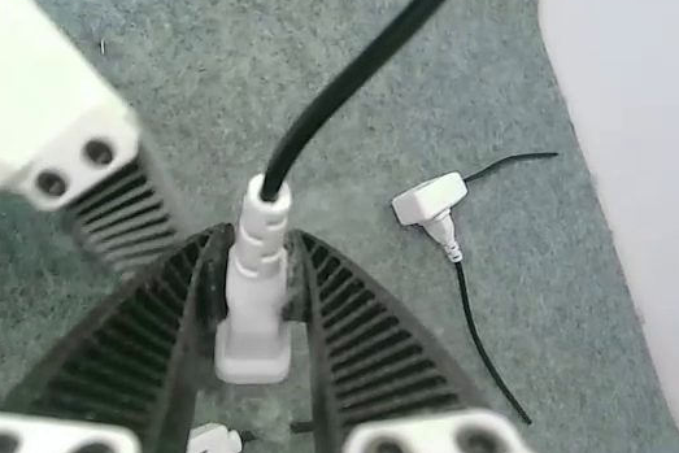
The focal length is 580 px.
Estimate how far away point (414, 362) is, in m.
0.09
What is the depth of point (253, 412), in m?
0.33
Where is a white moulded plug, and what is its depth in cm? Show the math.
Position in the image: (253, 338)
Endpoints: (226, 278), (287, 278)
Size in the image = 287 − 226 = 61 px
True size ≈ 1.1 cm
Depth = focal length × true size / size in the image = 580 × 1.1 / 61 = 10.5 cm
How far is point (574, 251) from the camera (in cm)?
47.7
